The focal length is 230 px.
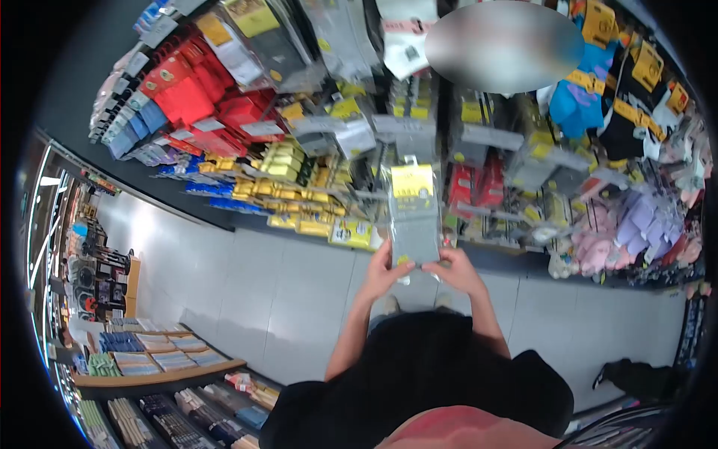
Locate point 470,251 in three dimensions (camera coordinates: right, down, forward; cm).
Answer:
(72.7, 15.6, 154.2)

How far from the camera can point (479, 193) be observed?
746 mm

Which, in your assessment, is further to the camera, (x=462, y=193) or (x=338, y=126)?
(x=462, y=193)

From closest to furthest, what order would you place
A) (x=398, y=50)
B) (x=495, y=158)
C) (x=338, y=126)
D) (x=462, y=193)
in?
1. (x=398, y=50)
2. (x=338, y=126)
3. (x=495, y=158)
4. (x=462, y=193)

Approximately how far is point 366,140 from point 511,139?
387 millimetres

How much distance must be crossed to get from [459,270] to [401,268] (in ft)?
0.374

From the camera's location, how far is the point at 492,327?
39.6cm

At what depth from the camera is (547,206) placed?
637 millimetres

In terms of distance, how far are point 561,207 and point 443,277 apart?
1.814ft

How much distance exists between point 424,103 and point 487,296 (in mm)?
428

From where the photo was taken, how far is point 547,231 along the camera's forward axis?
71.4 cm

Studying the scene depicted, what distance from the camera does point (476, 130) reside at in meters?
0.299

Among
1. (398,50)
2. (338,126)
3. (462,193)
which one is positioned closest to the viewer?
(398,50)

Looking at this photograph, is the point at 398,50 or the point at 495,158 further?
the point at 495,158

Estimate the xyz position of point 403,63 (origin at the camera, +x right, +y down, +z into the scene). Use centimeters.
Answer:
(4.6, -22.7, 25.1)

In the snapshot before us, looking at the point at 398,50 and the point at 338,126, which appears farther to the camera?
the point at 338,126

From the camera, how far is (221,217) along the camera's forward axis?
6.226 feet

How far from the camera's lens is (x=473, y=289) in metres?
0.410

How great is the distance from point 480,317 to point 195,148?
1.147m

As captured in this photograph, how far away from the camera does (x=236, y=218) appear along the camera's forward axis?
1862mm

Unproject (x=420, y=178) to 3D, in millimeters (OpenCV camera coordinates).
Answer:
(88, -89, 388)

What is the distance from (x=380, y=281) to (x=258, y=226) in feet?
5.560

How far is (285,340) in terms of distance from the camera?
1474 millimetres
